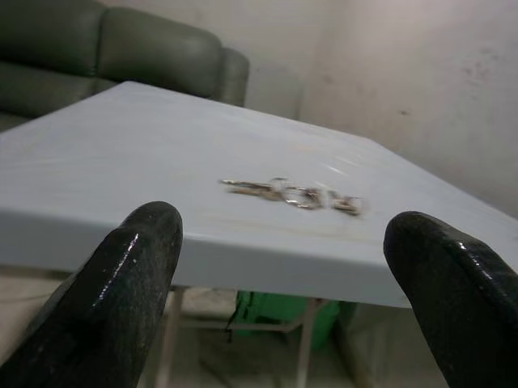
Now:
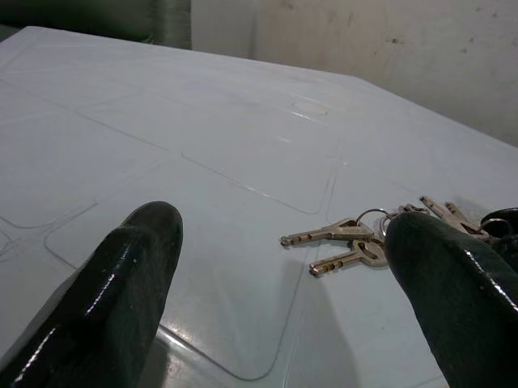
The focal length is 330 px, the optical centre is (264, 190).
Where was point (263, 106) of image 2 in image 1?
[262, 140]
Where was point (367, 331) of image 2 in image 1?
[236, 208]
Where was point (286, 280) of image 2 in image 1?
[212, 191]
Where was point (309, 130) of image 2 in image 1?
[284, 156]
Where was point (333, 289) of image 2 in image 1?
[232, 198]
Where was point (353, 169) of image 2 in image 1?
[295, 174]
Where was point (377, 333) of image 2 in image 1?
[240, 209]
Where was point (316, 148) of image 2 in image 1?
[279, 163]
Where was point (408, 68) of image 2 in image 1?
[413, 135]
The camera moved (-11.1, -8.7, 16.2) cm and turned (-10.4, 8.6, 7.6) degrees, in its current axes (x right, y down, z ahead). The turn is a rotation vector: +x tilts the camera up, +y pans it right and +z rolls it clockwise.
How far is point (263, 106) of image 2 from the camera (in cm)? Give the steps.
Match in image 1: (262, 140)
Lens distortion: small
Without the rotation = (262, 140) rotated by (10.4, -8.6, -7.6) degrees = (200, 79)
Shift in x = 200 - 263 = -63 px
Pixels from centre = 200 - 264 = -64 px
Depth = (focal length · move right - pixels from centre · move ahead) / shift = (330 · (-11.1) - (-64) · 16.2) / (-63) = (-3663 - (-1036.8)) / (-63) = -2626.2 / (-63) = 41.7 cm
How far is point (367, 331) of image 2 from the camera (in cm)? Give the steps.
Match in image 1: (236, 208)
Lens distortion: small
Without the rotation = (236, 208) rotated by (10.4, -8.6, -7.6) degrees = (183, 155)
Shift in x = 183 - 367 = -184 px
Pixels from centre = 183 - 264 = -81 px
Depth = (focal length · move right - pixels from centre · move ahead) / shift = (330 · (-11.1) - (-81) · 16.2) / (-184) = (-3663 - (-1312.2)) / (-184) = -2350.8 / (-184) = 12.8 cm
